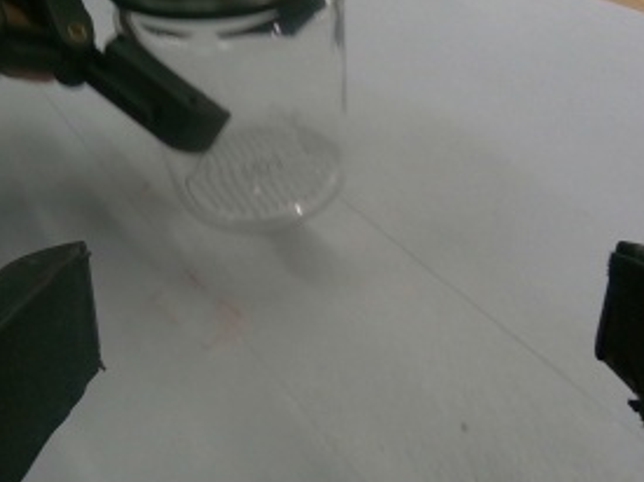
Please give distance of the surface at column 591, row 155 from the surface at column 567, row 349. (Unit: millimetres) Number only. 133
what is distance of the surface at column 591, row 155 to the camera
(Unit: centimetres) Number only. 30.1
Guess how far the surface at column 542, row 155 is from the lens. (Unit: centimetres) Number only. 30.3
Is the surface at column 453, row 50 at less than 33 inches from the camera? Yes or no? yes
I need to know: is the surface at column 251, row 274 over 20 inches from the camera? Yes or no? no
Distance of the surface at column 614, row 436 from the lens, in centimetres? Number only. 20.2
